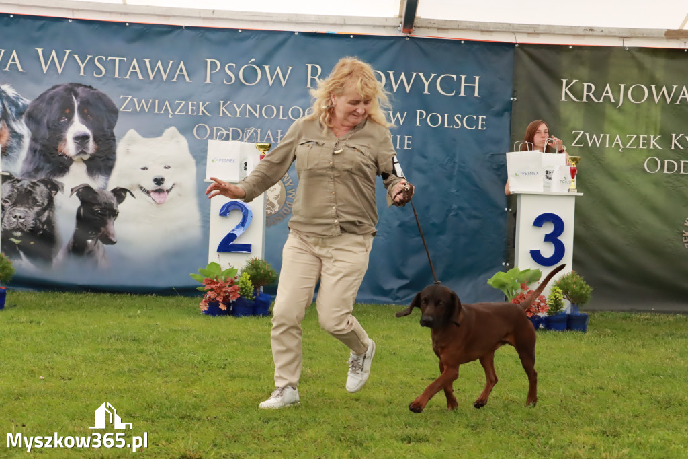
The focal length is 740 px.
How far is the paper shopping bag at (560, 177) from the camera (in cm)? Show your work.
Opposite edges: (560, 165), (560, 192)
Real size: about 25.5 cm
Apparent size = 192 - 165 = 27 px
Depth = focal length * real size / apparent size = 740 * 25.5 / 27 = 698.9 cm
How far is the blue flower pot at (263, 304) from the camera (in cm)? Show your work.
Opposite edges: (262, 292), (262, 316)
Real size: about 22.7 cm
Apparent size = 316 - 292 = 24 px
Depth = focal length * real size / apparent size = 740 * 22.7 / 24 = 699.9 cm
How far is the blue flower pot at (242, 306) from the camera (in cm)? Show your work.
Opposite edges: (231, 306), (254, 306)
Real size: about 21.5 cm
Apparent size = 254 - 231 = 23 px
Depth = focal length * real size / apparent size = 740 * 21.5 / 23 = 691.7 cm
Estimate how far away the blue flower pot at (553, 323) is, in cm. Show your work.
Opposite edges: (543, 322), (567, 322)
Real size: about 21.9 cm
Apparent size = 567 - 543 = 24 px
Depth = focal length * real size / apparent size = 740 * 21.9 / 24 = 675.2 cm
